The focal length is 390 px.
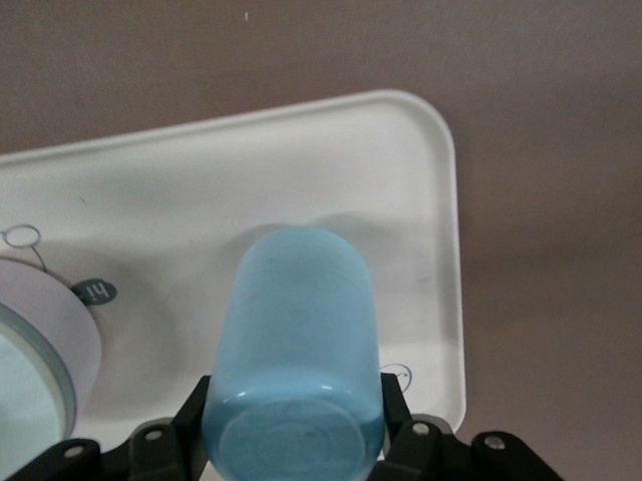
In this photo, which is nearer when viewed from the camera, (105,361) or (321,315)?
(321,315)

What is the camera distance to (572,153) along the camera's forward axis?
0.199 metres

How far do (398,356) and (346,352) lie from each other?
0.120 meters

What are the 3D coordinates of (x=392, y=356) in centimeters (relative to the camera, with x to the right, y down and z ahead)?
(4.1, 6.7, 23.4)

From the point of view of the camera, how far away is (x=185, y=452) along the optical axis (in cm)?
11.9

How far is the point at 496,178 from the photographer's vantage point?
0.662 feet

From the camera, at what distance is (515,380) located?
9.71 inches

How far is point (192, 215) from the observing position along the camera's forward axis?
0.658ft

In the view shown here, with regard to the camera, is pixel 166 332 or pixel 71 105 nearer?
pixel 71 105

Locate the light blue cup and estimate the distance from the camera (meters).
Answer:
(301,331), 0.127 meters

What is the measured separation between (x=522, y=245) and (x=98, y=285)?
9.22 inches

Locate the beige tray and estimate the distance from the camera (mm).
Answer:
[421,180], 197 mm

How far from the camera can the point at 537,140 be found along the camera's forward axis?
0.196m

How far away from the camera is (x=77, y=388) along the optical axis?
0.179 meters

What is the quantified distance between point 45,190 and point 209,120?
91 millimetres

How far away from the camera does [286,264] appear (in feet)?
0.519

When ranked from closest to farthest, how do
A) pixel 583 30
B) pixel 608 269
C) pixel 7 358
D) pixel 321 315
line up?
pixel 321 315 → pixel 7 358 → pixel 583 30 → pixel 608 269

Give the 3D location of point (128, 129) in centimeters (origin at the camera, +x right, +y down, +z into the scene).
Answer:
(-9.4, -5.6, 18.7)

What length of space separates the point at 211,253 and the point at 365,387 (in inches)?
4.77
